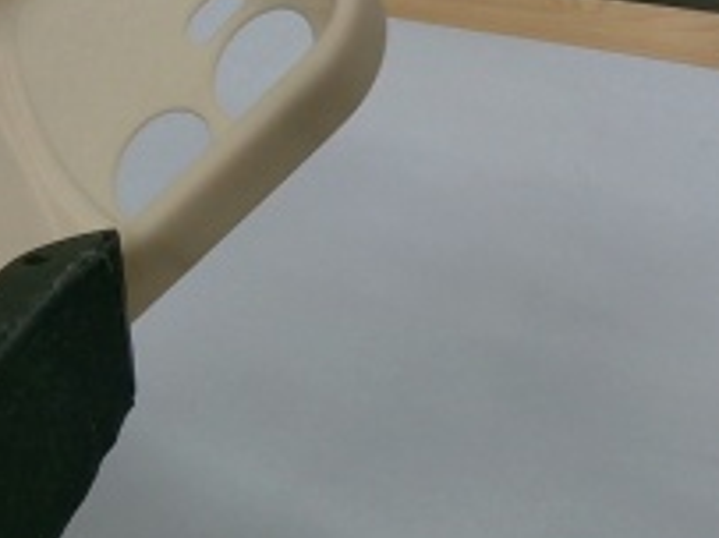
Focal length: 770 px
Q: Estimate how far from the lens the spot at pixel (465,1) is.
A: 50.2 cm.
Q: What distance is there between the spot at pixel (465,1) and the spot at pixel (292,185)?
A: 22.6 cm.
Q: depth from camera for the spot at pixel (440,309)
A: 29.2 cm.
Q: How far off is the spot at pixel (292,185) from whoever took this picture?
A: 35.8 cm.
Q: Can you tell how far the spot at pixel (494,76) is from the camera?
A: 39.8 cm.
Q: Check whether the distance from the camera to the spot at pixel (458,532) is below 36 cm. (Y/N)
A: Y.
